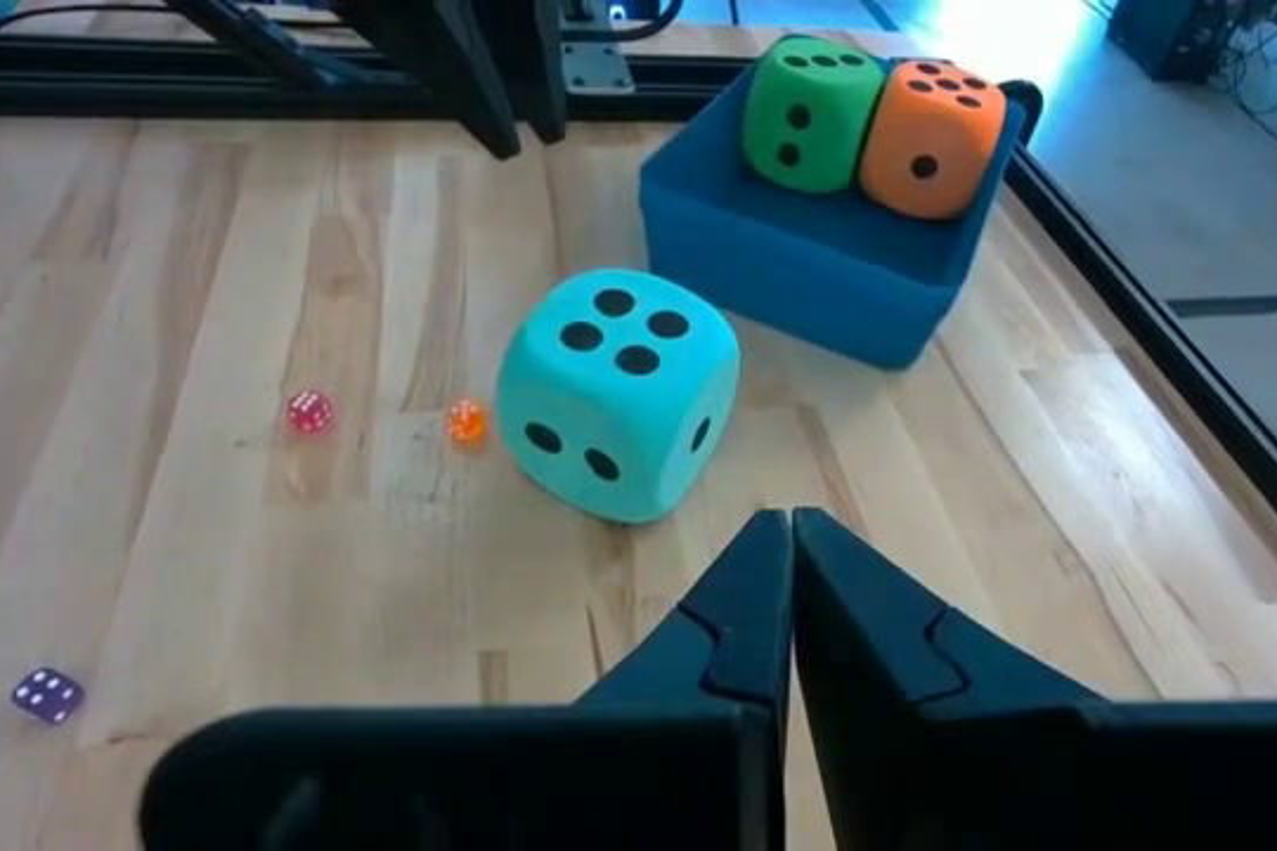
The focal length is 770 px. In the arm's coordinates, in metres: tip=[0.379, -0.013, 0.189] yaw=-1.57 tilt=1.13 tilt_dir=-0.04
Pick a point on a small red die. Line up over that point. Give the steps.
Small red die: pixel (313, 412)
Where the gripper would land: below the picture
Error right in the picture ≈ -0.191 m
Error up in the picture ≈ 0.185 m
Picture right, in the arm's axes = (cos(yaw), sin(yaw)) = (cos(-1.57), sin(-1.57)) = (0.001, -1.000)
Picture up, in the arm's axes = (-sin(yaw), cos(yaw)) = (1.000, 0.001)
Move = error right × picture right + error up × picture up = -0.191 × (0.001, -1.000) + 0.185 × (1.000, 0.001) = (0.185, 0.191) m
Goal = tip + move = (0.379, -0.013) + (0.185, 0.191) = (0.564, 0.178) m
Distance to move = √(0.185² + 0.191²) = 0.266 m
Lined up before the move (within 0.02 m)? 0.266 ≥ 0.02, so no
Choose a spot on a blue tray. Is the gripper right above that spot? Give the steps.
Blue tray: pixel (838, 270)
Where the gripper would land: below the picture
Error right in the picture ≈ 0.053 m
Error up in the picture ≈ 0.265 m
Picture right, in the arm's axes = (cos(yaw), sin(yaw)) = (cos(-1.57), sin(-1.57)) = (0.001, -1.000)
Picture up, in the arm's axes = (-sin(yaw), cos(yaw)) = (1.000, 0.001)
Move = error right × picture right + error up × picture up = 0.053 × (0.001, -1.000) + 0.265 × (1.000, 0.001) = (0.265, -0.053) m
Goal = tip + move = (0.379, -0.013) + (0.265, -0.053) = (0.644, -0.066) m
Distance to move = √(0.265² + (-0.053)²) = 0.270 m
Lined up (within 0.02 m)? 0.270 ≥ 0.02, so no
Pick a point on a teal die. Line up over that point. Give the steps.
Teal die: pixel (623, 358)
Where the gripper would land: below the picture
Error right in the picture ≈ -0.044 m
Error up in the picture ≈ 0.164 m
Picture right, in the arm's axes = (cos(yaw), sin(yaw)) = (cos(-1.57), sin(-1.57)) = (0.001, -1.000)
Picture up, in the arm's axes = (-sin(yaw), cos(yaw)) = (1.000, 0.001)
Move = error right × picture right + error up × picture up = -0.044 × (0.001, -1.000) + 0.164 × (1.000, 0.001) = (0.164, 0.044) m
Goal = tip + move = (0.379, -0.013) + (0.164, 0.044) = (0.543, 0.031) m
Distance to move = √(0.164² + 0.044²) = 0.170 m
Lined up before the move (within 0.02 m)? 0.170 ≥ 0.02, so no
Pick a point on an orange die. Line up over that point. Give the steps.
Orange die: pixel (937, 121)
Where the gripper would land: below the picture
Error right in the picture ≈ 0.128 m
Error up in the picture ≈ 0.413 m
Picture right, in the arm's axes = (cos(yaw), sin(yaw)) = (cos(-1.57), sin(-1.57)) = (0.001, -1.000)
Picture up, in the arm's axes = (-sin(yaw), cos(yaw)) = (1.000, 0.001)
Move = error right × picture right + error up × picture up = 0.128 × (0.001, -1.000) + 0.413 × (1.000, 0.001) = (0.413, -0.128) m
Goal = tip + move = (0.379, -0.013) + (0.413, -0.128) = (0.792, -0.141) m
Distance to move = √(0.413² + (-0.128)²) = 0.432 m
Lined up before the move (within 0.02 m)? 0.432 ≥ 0.02, so no
